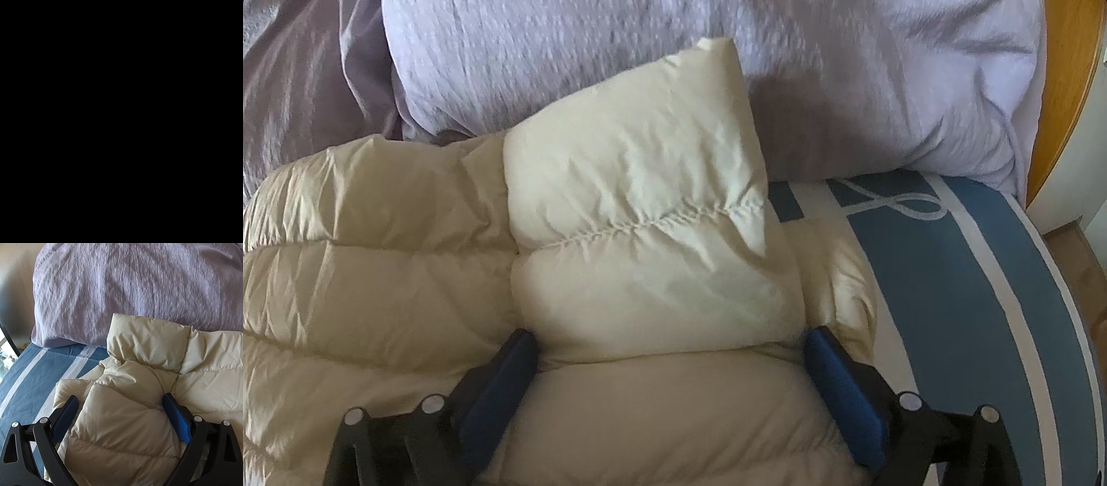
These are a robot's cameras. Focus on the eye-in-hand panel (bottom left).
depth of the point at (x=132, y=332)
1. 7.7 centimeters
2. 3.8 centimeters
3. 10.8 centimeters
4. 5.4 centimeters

3. 10.8 centimeters

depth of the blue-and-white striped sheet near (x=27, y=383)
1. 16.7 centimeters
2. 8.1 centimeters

1. 16.7 centimeters

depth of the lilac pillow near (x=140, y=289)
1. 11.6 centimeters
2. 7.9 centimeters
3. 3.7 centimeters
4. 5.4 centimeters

1. 11.6 centimeters

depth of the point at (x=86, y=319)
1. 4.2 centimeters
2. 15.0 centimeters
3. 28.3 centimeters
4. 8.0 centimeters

2. 15.0 centimeters

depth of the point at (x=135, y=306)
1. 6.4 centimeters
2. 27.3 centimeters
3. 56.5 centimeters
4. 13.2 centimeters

4. 13.2 centimeters

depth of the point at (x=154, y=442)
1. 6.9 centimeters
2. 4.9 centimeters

1. 6.9 centimeters

